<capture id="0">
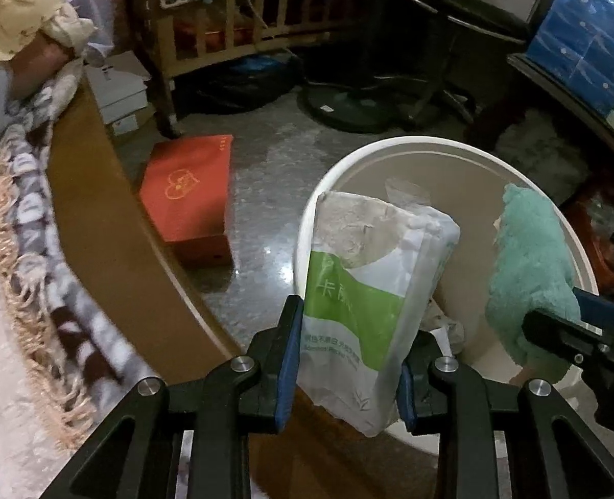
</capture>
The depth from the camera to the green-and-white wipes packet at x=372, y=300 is 3.4 in.
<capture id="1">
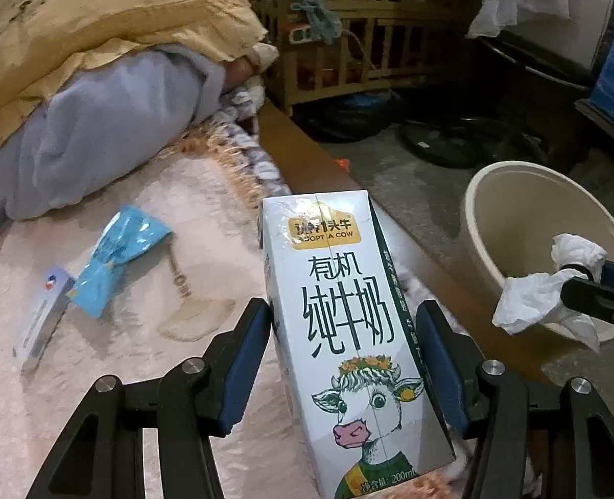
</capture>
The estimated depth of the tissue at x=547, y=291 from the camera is 5.4 in.
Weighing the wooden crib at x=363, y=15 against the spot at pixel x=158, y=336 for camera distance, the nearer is the spot at pixel x=158, y=336.
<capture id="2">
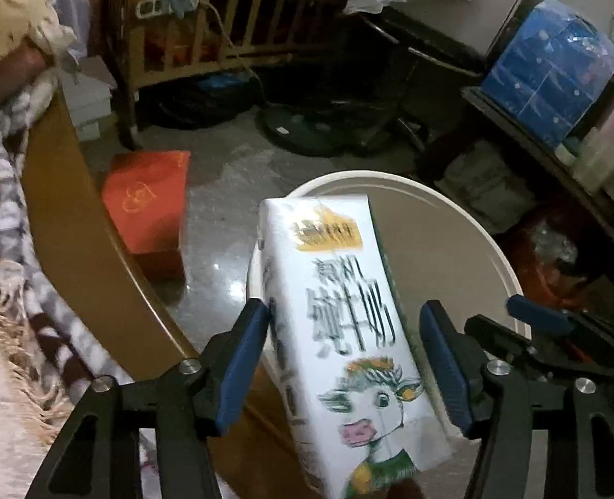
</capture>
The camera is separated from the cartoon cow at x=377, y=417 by 3.5 in.
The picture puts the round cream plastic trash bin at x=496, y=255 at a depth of 11.5 in.
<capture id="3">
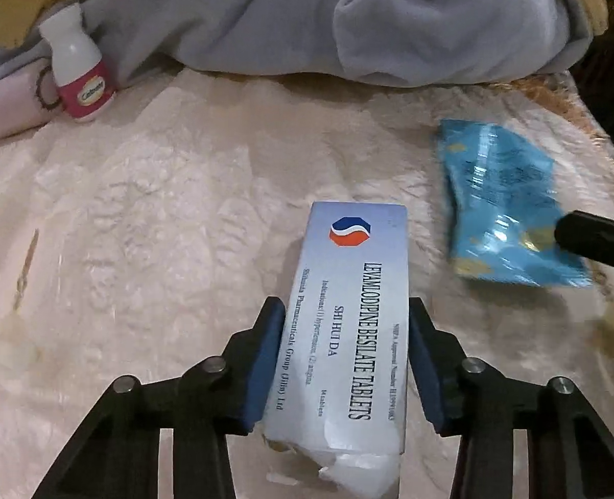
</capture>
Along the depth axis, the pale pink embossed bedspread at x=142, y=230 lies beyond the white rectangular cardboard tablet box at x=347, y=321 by 2.2 in.
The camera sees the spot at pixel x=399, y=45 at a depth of 5.8 in.
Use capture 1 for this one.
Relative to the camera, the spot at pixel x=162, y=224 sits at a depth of 11.1 in.
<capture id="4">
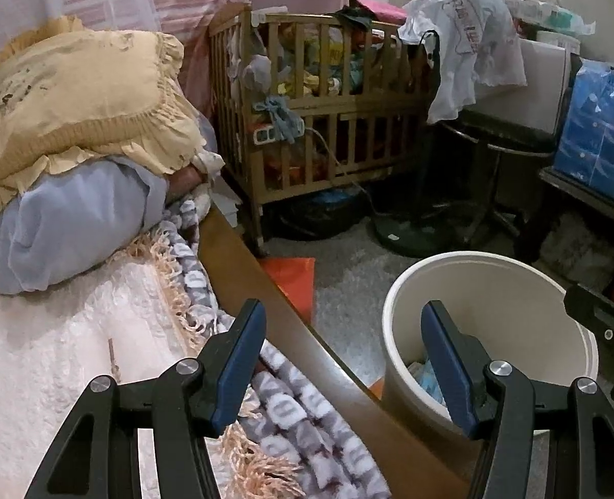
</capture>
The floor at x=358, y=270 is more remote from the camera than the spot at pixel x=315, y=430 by 34.7 in.
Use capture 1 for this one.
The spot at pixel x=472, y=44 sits 32.0 in from the camera.
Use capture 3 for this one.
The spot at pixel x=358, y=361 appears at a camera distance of 3.9 in.
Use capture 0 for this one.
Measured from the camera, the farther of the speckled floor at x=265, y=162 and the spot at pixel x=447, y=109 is the spot at pixel x=447, y=109.
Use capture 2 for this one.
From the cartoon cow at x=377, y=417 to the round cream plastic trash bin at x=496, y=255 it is 10.8 in.
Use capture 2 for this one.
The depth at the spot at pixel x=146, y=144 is 34.6 in.
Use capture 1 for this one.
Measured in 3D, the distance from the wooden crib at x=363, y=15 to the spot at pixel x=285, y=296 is 40.5 in.
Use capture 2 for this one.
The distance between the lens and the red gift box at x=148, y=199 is 25.4 in.
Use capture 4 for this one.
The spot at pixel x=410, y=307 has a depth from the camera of 14.6 in.
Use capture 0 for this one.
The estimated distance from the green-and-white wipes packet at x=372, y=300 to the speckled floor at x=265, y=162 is 32.8 in.
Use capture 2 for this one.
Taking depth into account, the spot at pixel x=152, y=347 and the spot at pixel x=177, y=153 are 27.0 in apart.
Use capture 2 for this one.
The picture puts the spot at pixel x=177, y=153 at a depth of 29.0 in.
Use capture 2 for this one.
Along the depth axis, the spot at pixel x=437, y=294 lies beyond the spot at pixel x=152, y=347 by 7.9 in.
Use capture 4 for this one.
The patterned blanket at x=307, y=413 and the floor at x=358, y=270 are 34.8 in apart.
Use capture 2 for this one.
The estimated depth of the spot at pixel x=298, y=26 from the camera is 35.4 in.
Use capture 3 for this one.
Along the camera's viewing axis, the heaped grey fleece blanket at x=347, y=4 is 5.4 in out.
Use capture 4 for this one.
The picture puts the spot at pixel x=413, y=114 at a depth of 45.8 in.
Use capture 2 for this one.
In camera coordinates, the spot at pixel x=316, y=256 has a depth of 4.5 in.
